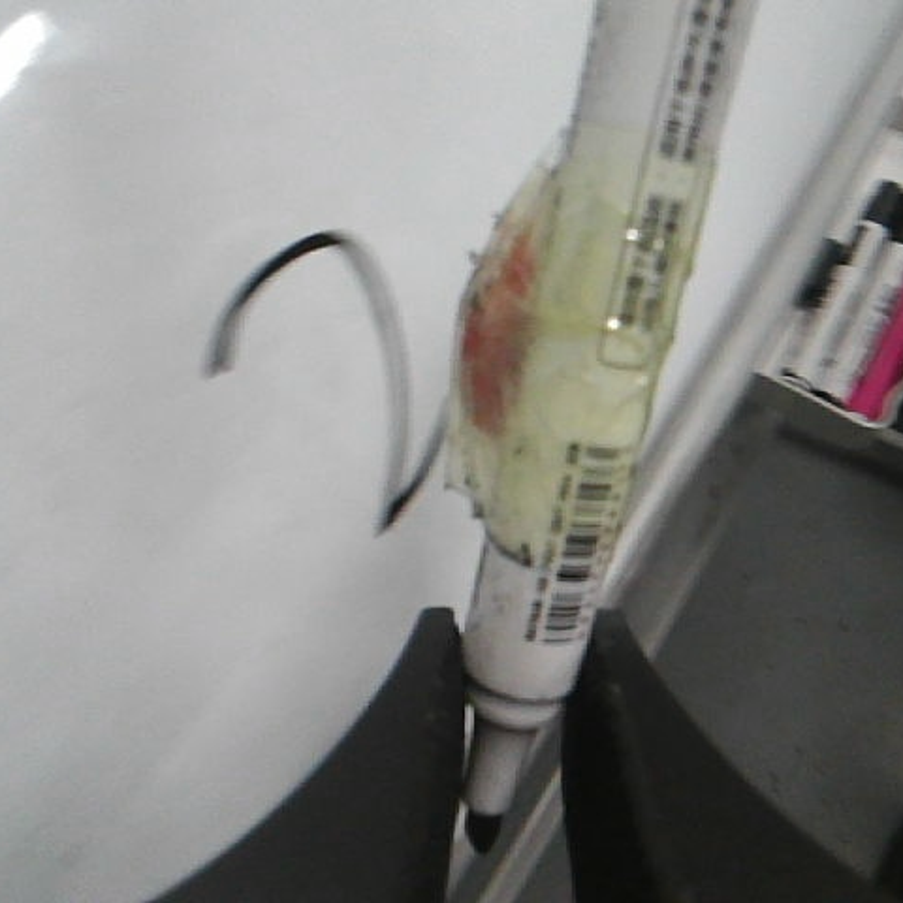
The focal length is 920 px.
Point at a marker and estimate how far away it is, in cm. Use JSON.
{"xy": [578, 283], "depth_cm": 8.3}
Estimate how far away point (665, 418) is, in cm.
27.3
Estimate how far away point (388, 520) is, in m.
0.212
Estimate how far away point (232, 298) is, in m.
0.182
